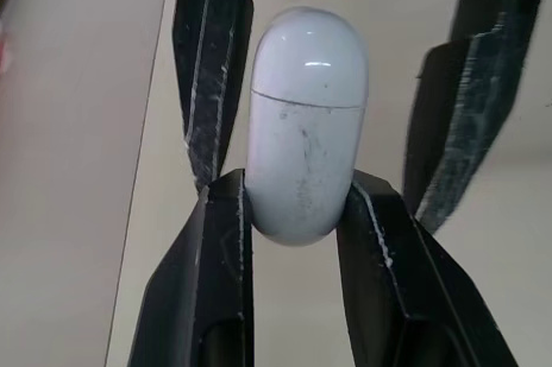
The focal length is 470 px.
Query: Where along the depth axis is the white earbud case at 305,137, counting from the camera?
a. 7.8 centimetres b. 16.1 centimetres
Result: a. 7.8 centimetres
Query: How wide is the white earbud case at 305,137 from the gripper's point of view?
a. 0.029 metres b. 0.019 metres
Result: b. 0.019 metres
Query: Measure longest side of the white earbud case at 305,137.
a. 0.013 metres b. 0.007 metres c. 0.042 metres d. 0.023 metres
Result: c. 0.042 metres
